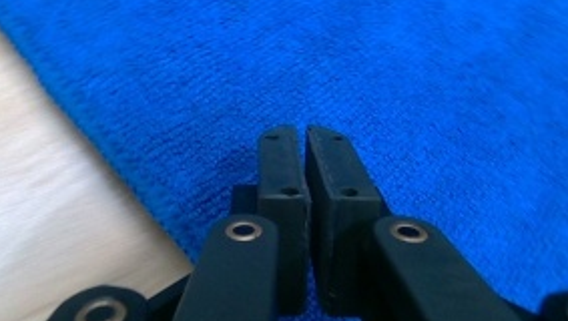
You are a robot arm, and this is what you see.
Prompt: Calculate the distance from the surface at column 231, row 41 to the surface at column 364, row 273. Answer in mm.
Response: Between the surface at column 231, row 41 and the surface at column 364, row 273, the distance is 117 millimetres.

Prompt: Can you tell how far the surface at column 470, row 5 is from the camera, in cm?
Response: Looking through the camera, the surface at column 470, row 5 is about 21.6 centimetres away.

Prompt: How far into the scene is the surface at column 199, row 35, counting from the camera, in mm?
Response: In this image, the depth of the surface at column 199, row 35 is roughly 165 millimetres.

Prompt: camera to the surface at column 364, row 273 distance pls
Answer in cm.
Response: Along the camera's viewing axis, the surface at column 364, row 273 is 8.1 centimetres out.

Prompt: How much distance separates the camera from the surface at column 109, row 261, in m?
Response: Seen from the camera, the surface at column 109, row 261 lies at a depth of 0.124 metres.

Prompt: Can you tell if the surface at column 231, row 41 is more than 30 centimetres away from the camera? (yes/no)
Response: no

